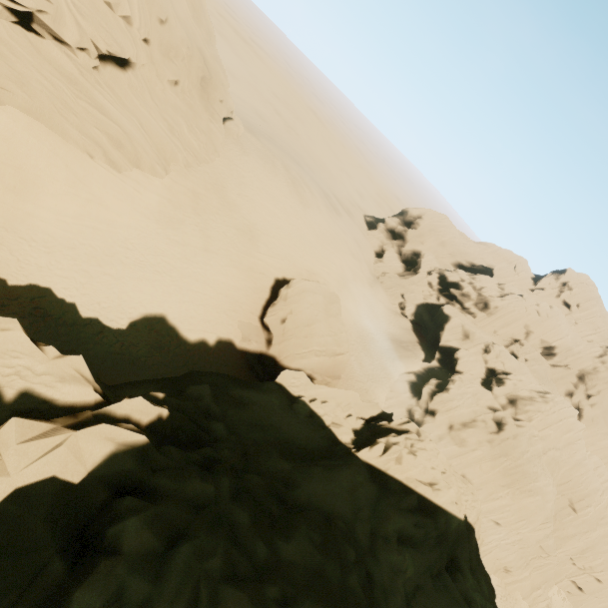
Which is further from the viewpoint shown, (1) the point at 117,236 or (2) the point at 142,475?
(1) the point at 117,236

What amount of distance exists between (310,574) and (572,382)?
62.2m

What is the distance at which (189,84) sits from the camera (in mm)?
28871

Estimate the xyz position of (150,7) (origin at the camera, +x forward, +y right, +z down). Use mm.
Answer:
(22724, -11134, -21438)

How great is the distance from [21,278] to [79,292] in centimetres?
274

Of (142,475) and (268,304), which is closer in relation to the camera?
(142,475)

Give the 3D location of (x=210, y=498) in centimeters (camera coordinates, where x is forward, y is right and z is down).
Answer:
(706, -209, 431)

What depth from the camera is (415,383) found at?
135ft

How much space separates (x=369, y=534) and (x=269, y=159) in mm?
43297

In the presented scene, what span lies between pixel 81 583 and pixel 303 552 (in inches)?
228

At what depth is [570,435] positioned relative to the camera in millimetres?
40568

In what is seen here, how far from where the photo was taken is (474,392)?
39.7m

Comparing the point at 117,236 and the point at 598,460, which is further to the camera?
the point at 598,460

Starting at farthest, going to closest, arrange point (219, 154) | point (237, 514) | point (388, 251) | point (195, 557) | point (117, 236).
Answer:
point (388, 251), point (219, 154), point (117, 236), point (237, 514), point (195, 557)

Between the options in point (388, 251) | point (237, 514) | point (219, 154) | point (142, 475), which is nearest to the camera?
point (142, 475)

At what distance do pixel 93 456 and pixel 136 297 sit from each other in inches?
707

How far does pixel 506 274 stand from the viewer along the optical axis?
212 ft

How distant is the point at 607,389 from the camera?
50092 mm

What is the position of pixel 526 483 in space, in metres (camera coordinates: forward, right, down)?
(31.60, 21.58, 17.43)

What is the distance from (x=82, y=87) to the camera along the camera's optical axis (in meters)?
20.0

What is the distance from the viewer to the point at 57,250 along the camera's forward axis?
62.4 feet

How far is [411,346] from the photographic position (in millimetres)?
49027

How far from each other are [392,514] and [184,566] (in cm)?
1034
